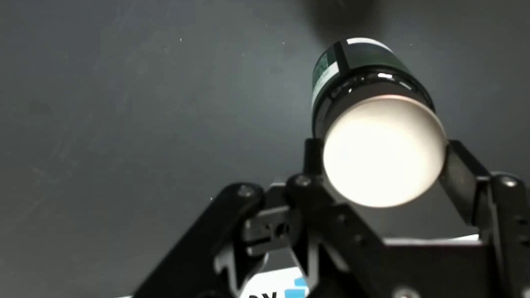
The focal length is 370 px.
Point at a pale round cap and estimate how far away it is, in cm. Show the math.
Position in the image: (386, 139)
Opposite edges: (324, 143), (444, 159)
Size in pixels = √((444 - 324)² + (159 - 143)²) = 121 px
Actual size ≈ 5.2 cm
Depth = focal length · actual size / size in pixels = 370 · 5.2 / 121 = 15.9 cm
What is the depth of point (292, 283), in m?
0.455
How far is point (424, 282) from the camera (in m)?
0.077
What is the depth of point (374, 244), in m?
0.086
